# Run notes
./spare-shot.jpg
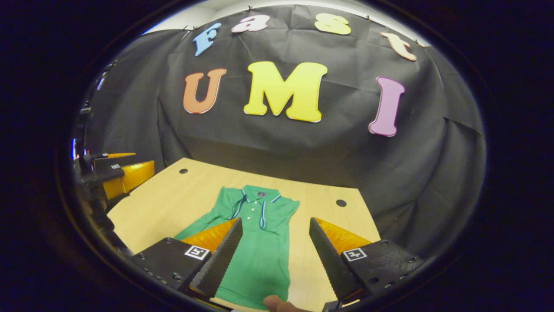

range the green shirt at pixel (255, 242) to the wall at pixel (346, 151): 55.7 centimetres.
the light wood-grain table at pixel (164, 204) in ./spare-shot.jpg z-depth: 38.7 centimetres.
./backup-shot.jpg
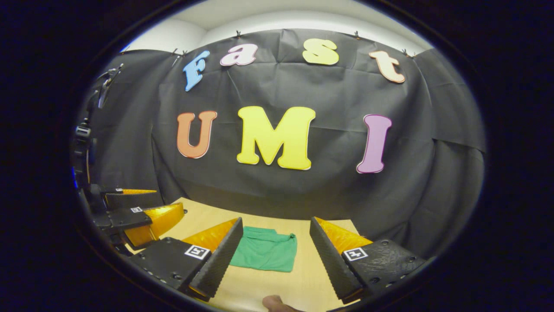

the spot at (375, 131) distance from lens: 51.3 centimetres.
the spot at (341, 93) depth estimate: 53.2 centimetres.
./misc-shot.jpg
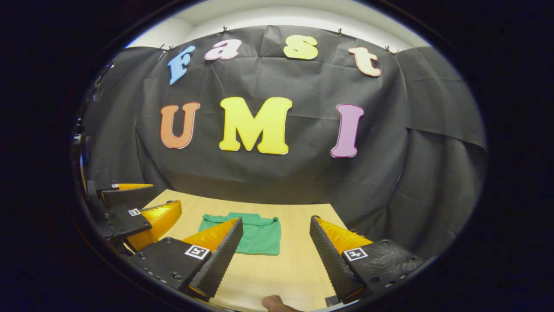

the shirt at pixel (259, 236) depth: 50.9 centimetres.
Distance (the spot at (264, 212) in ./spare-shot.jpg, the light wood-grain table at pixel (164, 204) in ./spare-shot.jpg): 41.4 centimetres.
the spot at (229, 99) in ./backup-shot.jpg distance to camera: 62.3 centimetres.
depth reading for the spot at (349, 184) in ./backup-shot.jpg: 60.1 centimetres.
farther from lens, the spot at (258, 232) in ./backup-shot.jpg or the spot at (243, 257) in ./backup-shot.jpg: The spot at (258, 232) in ./backup-shot.jpg.
